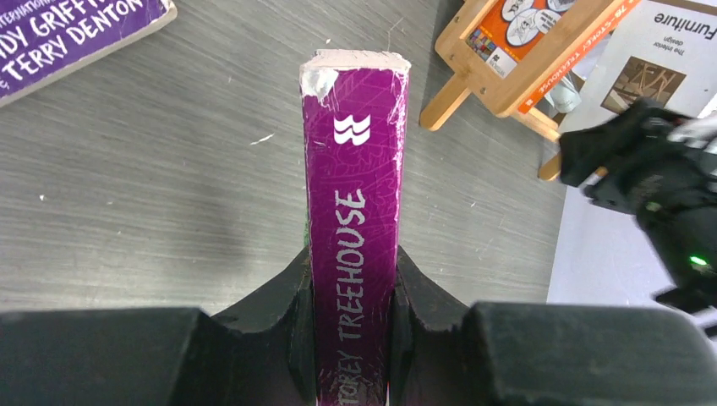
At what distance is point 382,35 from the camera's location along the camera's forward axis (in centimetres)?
40.6

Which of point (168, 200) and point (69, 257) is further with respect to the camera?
point (168, 200)

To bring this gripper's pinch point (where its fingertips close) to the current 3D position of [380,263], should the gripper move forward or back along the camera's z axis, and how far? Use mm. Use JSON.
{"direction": "back", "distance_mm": 56}

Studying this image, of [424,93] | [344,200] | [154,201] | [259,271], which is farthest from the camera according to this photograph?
[424,93]

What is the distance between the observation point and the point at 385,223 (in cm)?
8.9

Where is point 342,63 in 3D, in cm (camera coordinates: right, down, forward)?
(-0.3, -3.0, 7.7)

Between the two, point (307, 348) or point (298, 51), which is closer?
point (307, 348)

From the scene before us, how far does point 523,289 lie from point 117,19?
0.697m

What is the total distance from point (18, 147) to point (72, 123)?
0.105ft

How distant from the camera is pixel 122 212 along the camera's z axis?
26.3 cm

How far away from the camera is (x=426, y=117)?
446 mm

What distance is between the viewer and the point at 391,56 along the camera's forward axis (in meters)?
0.084

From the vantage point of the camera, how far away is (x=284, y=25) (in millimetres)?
330

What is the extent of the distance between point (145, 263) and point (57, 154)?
0.307 feet

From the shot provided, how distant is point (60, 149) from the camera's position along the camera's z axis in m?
0.237

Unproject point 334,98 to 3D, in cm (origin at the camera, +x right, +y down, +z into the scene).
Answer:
(-0.5, -2.2, 7.6)

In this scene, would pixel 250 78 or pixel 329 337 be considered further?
pixel 250 78

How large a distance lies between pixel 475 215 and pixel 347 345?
48.5 cm

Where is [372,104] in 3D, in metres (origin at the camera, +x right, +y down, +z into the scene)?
(0.003, -0.021, 0.077)

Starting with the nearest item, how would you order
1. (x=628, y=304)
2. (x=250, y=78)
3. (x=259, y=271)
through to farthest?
(x=250, y=78), (x=259, y=271), (x=628, y=304)

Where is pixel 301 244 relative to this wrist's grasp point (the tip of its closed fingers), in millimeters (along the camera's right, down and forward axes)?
(-53, 21, 212)

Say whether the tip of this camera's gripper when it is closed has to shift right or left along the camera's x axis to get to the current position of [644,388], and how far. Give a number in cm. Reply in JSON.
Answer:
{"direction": "right", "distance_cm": 2.6}

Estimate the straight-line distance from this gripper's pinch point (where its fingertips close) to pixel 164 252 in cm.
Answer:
20.0

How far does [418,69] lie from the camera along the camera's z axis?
44.8 cm

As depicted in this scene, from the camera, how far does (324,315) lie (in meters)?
0.100

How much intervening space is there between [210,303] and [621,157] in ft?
1.247

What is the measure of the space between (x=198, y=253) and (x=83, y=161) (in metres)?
0.103
